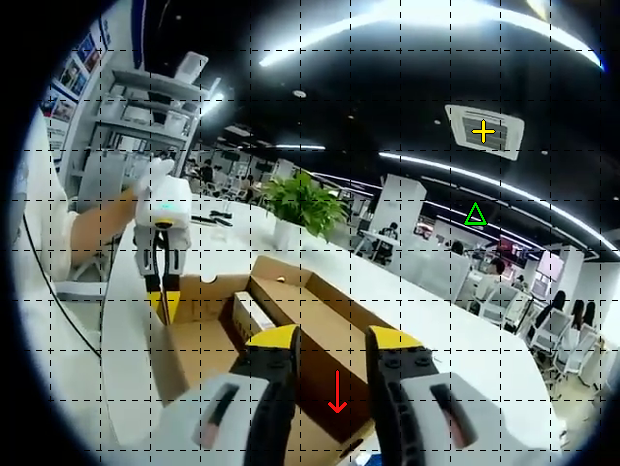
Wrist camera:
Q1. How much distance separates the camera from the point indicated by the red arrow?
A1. 7.2 in.

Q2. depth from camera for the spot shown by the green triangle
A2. 156.2 in.

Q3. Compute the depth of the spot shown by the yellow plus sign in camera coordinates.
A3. 64.5 in.

